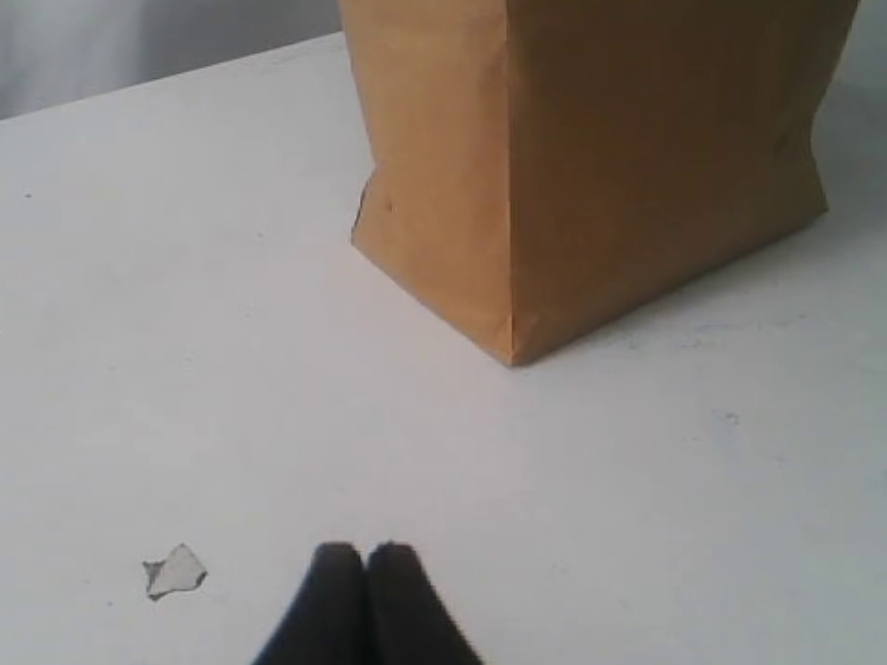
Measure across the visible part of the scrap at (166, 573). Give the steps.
Actual size ≈ 2.0 cm
Edge pixels: (146, 579), (201, 563)
Size in pixels = sqrt((201 - 146)^2 + (579 - 563)^2) = 57 px
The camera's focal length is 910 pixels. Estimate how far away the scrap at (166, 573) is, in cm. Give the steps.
Depth = focal length * actual size / size in pixels = 910 * 2.0 / 57 = 31.9 cm
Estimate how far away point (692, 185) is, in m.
0.396
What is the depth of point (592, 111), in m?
0.345
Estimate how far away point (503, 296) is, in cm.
38.0
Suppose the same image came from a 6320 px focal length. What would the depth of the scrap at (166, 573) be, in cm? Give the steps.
Depth = focal length * actual size / size in pixels = 6320 * 2.0 / 57 = 221.8 cm
